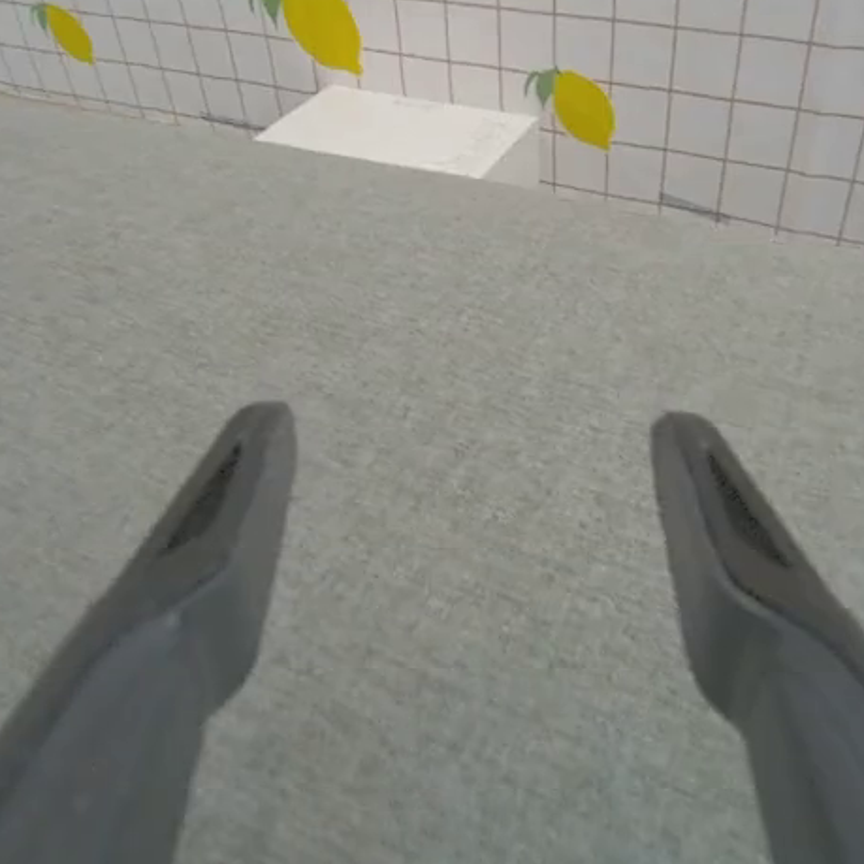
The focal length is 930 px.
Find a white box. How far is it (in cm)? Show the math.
Pixel: (358, 123)
Edge pixels: (289, 112), (542, 153)
Size in pixels = √((542 - 289)² + (153 - 112)²) = 256 px
True size ≈ 23.7 cm
Distance = focal length × true size / size in pixels = 930 × 23.7 / 256 = 86.1 cm
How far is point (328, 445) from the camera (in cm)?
17.5
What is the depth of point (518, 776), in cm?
12.2
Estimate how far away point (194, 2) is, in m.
0.911
